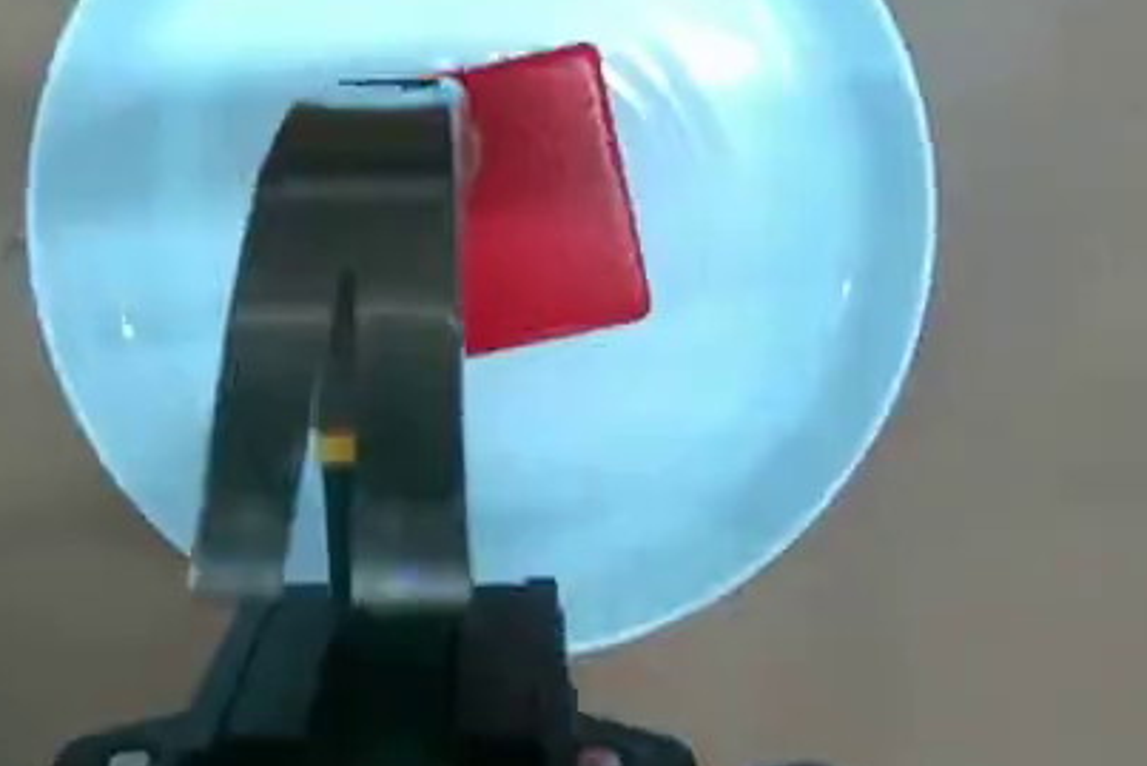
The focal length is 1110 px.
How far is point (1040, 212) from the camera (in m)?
0.243
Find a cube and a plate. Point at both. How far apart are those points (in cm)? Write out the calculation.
Cube: at (556, 195), depth ~ 19.1 cm
Plate: at (749, 24), depth ~ 23.3 cm
Gap across the image ~ 5.9 cm
Depth gap = 23.3 - 19.1 = 4.2 cm
Straight-line distance = sqrt(gap across the image**2 + depth gap**2) = sqrt(5.9**2 + 4.2**2) = 7.2 cm
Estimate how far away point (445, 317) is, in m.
0.116
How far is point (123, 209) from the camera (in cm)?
23.6
